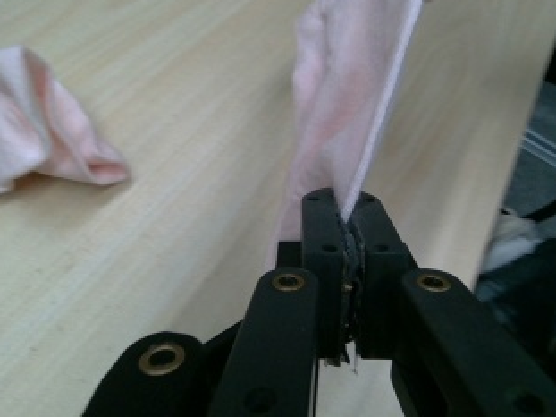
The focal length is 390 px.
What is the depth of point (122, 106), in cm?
19.0
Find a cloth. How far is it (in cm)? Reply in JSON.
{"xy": [8, 124], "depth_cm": 13.6}
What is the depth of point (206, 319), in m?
0.150
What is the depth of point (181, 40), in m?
0.219
